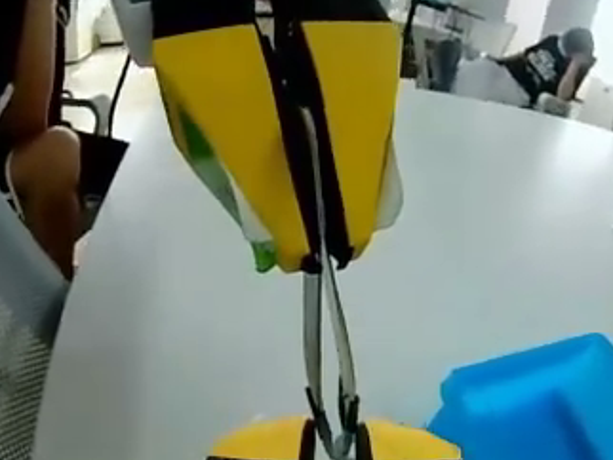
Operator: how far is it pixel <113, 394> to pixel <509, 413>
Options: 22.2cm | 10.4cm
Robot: 22.2cm
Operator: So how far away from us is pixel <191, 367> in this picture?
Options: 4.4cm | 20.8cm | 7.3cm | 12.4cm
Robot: 20.8cm
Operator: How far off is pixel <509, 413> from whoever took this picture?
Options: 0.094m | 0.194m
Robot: 0.194m
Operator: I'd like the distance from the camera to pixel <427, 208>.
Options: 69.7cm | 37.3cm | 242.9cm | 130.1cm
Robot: 37.3cm
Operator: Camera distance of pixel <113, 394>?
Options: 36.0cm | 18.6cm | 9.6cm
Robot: 18.6cm
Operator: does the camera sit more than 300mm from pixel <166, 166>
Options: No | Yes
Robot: Yes
